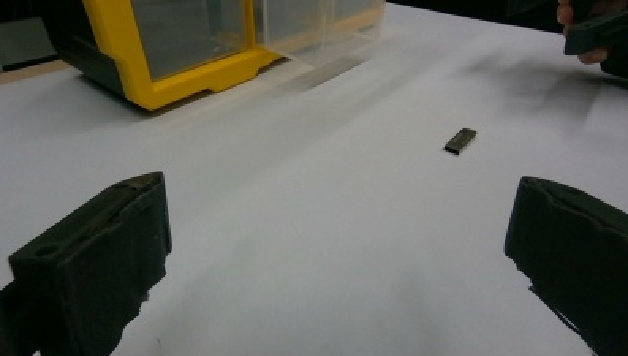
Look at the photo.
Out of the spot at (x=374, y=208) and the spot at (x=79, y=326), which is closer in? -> the spot at (x=79, y=326)
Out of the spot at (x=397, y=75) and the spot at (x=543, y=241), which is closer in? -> the spot at (x=543, y=241)
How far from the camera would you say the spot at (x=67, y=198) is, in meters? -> 0.208 metres
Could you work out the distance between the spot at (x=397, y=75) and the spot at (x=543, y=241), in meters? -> 0.322 metres
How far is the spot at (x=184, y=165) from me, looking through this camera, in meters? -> 0.238 metres
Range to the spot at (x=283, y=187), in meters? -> 0.224 metres
